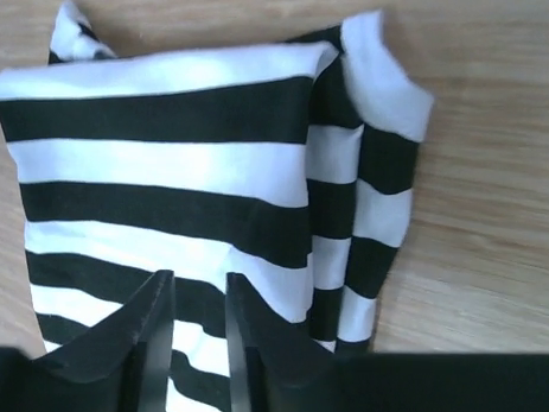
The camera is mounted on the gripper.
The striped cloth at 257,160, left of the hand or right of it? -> right
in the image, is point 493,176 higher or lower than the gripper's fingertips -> higher
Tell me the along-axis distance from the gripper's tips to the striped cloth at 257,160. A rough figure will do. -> 3 centimeters
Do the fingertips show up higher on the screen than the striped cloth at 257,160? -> no
